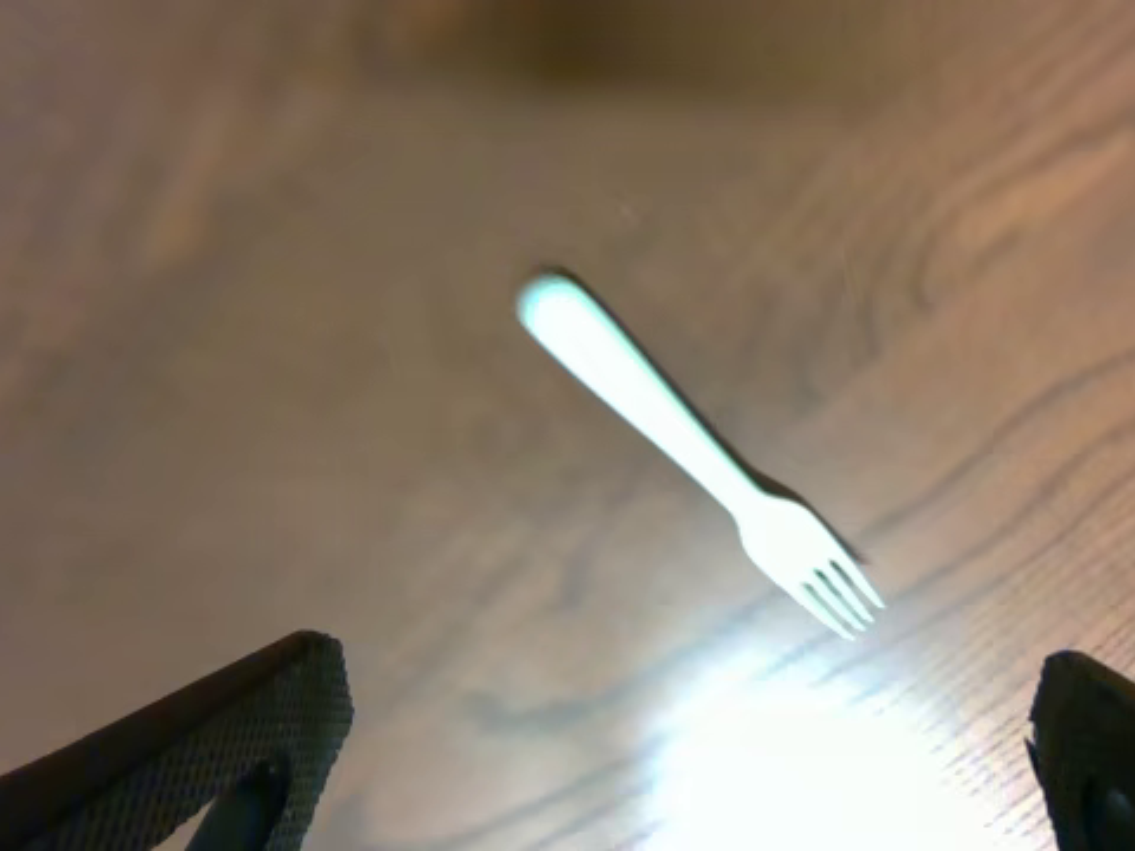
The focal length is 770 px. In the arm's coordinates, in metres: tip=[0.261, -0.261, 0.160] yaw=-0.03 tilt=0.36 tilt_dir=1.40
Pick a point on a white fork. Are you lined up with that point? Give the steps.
White fork: pixel (793, 547)
Spot straight below the gripper: (659, 484)
Error right in the picture ≈ 0.048 m
Error up in the picture ≈ -0.023 m
Picture right, in the arm's axes = (cos(yaw), sin(yaw)) = (cos(-0.03), sin(-0.03)) = (1.000, -0.030)
Picture up, in the arm's axes = (-sin(yaw), cos(yaw)) = (0.030, 1.000)
Move = error right * picture right + error up * picture up = 0.048 * (1.000, -0.030) + (-0.023) * (0.030, 1.000) = (0.047, -0.024) m
Goal = tip + move = (0.261, -0.261) + (0.047, -0.024) = (0.308, -0.285) m
Length of the move = sqrt(0.047^2 + (-0.024)^2) = 0.053 m
Lined up (within 0.02 m)? 0.053 >= 0.02, so no
